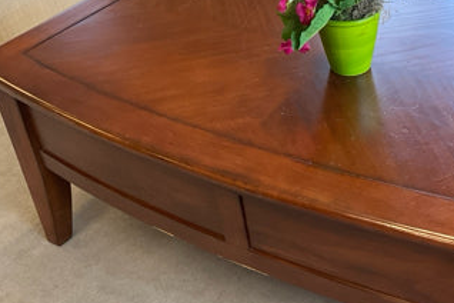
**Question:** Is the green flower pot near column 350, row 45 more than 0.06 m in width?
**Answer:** yes

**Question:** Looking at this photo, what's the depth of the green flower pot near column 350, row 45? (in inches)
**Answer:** The green flower pot near column 350, row 45 has a depth from the camera of 66.6 in.

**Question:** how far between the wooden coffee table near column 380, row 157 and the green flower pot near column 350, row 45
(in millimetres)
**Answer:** The wooden coffee table near column 380, row 157 and the green flower pot near column 350, row 45 are 216 mm apart.

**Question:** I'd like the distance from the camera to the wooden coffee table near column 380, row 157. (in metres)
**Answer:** In camera coordinates, the wooden coffee table near column 380, row 157 has a depth of 1.558 m.

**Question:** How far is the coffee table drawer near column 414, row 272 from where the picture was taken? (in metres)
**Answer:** The distance from the camera to the coffee table drawer near column 414, row 272 is 1.532 m.

